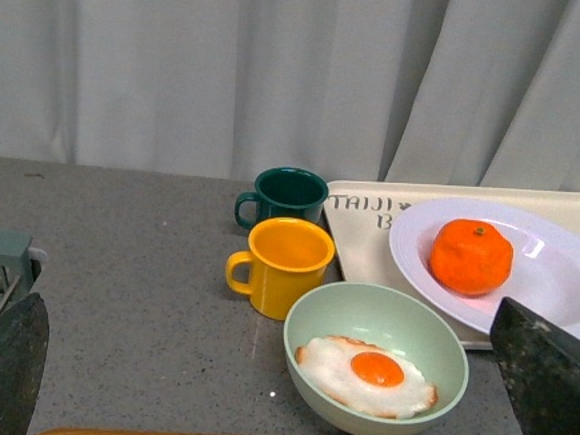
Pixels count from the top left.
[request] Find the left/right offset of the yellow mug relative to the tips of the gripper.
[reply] 6.0cm to the right
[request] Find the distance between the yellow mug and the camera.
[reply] approx. 50.6cm
